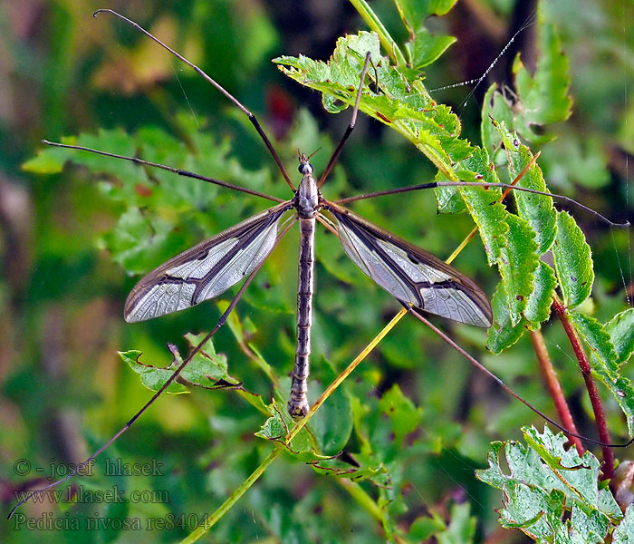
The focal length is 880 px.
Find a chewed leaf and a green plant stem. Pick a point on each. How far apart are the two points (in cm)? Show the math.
Chewed leaf: at (384, 102), depth: about 9.9 cm
Green plant stem: at (290, 434), depth: about 11.0 cm
Offset across the image: about 4.1 cm
Depth offset = 11.0 - 9.9 = 1.1 cm
Straight-line distance = sqrt(offset across the image^2 + depth offset^2) = sqrt(4.1^2 + 1.1^2) = 4.2 cm
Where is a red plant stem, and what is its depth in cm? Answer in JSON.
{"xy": [589, 387], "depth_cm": 10.6}
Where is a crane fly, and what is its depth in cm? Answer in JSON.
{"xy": [267, 231], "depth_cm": 12.6}
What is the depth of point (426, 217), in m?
0.155
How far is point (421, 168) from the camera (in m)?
0.168
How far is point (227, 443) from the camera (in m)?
0.144
